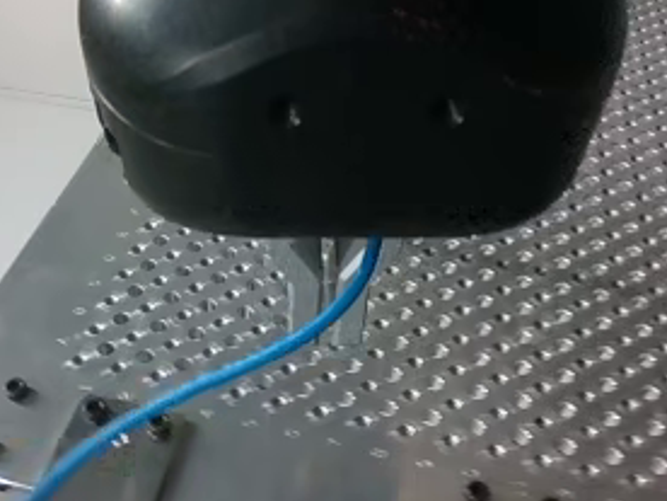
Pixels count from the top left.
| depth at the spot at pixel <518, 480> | 0.32 metres |
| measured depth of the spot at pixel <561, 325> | 0.39 metres |
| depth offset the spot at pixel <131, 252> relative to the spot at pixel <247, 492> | 0.10 metres |
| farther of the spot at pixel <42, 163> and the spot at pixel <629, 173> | the spot at pixel <42, 163> |
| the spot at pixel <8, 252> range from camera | 1.35 metres |
